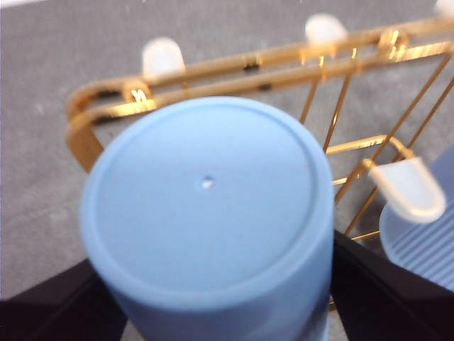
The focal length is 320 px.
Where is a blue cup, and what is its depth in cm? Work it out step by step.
Position in the image: (207, 205)
Endpoints: (80, 218), (332, 218)
Apparent span = 332 - 80 = 252 px
Real span ≈ 5.8 cm
Depth = focal length · real span / apparent span = 320 · 5.8 / 252 = 7.4 cm
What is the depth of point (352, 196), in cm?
28.0
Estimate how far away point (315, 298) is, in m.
0.082
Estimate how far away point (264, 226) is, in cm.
7.1
